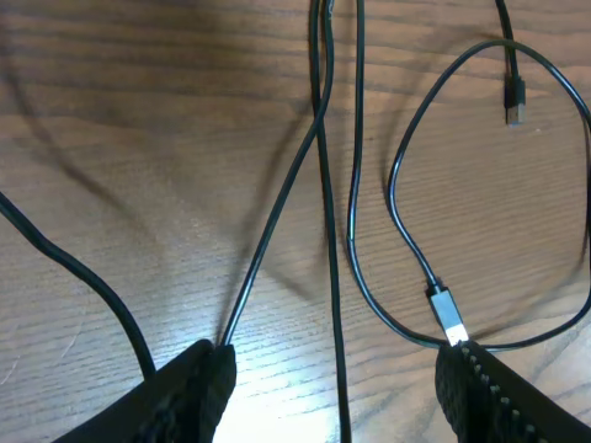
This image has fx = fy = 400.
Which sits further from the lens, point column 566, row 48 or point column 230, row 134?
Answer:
Point column 566, row 48.
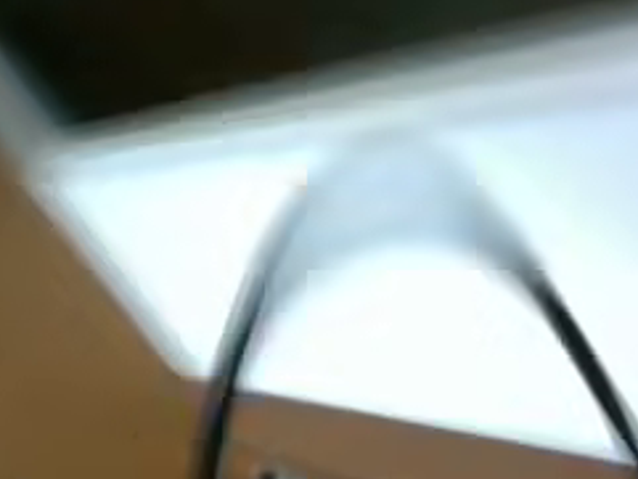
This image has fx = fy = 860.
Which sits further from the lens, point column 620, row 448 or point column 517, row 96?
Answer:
Point column 620, row 448.
